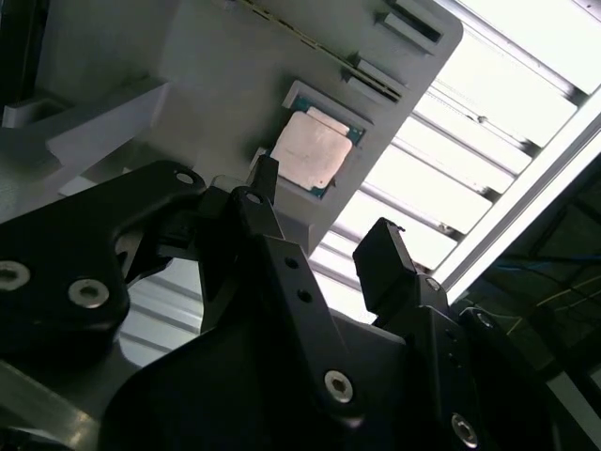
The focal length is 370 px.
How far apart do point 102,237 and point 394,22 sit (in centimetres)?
18.2

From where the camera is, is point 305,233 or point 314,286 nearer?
point 314,286

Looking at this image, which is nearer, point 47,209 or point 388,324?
point 47,209

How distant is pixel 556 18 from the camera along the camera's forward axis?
217 millimetres

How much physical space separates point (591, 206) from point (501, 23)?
122.2cm

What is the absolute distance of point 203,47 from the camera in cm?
22.1

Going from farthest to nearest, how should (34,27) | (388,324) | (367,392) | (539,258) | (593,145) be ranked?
(539,258) → (593,145) → (34,27) → (388,324) → (367,392)

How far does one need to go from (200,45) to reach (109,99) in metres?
0.070

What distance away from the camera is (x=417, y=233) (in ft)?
0.949

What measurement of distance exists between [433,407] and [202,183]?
82 mm

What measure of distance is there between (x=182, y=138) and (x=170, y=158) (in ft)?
0.057

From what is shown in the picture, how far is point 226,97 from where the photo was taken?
235 mm

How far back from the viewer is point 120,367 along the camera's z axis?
0.203 ft

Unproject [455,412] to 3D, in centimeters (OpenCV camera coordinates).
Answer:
(2.9, 3.5, 6.9)

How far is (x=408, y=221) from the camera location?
28.4 centimetres

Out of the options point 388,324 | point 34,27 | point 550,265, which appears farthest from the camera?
point 550,265

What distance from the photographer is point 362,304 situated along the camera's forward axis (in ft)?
1.071

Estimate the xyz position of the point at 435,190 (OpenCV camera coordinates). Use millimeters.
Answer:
(100, -24, 271)

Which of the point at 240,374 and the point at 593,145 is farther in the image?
the point at 593,145

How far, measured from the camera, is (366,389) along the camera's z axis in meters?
0.065

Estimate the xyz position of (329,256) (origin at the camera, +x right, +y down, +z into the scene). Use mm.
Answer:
(24, 27, 302)

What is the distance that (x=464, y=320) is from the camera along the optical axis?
110 mm

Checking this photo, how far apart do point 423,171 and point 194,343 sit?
231 mm
